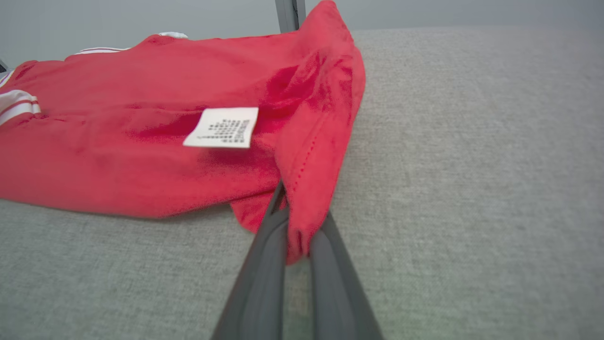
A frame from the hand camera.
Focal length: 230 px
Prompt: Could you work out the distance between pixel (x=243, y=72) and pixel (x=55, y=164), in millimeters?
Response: 140 mm

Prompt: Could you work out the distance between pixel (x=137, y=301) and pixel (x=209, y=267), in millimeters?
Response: 32 mm

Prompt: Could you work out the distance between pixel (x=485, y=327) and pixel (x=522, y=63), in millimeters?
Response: 206 mm

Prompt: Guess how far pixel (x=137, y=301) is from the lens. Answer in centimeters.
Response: 9.2 cm

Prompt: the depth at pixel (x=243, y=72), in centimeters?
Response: 18.7 cm

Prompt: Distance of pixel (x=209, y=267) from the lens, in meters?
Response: 0.097 m

